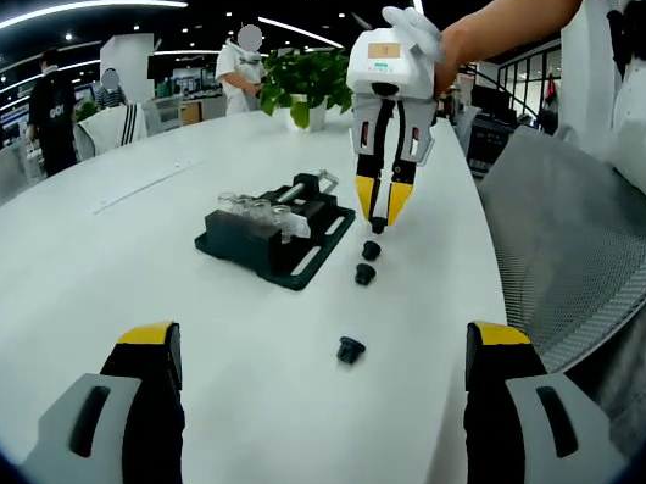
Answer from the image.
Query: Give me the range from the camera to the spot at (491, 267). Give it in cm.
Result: 24.2 cm
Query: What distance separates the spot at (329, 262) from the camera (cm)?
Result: 25.1 cm
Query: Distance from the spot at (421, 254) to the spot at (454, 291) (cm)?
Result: 6.2 cm
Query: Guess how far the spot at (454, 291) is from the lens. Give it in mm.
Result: 215 mm
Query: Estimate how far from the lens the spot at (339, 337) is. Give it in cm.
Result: 18.0 cm
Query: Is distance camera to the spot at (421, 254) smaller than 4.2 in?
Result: nope
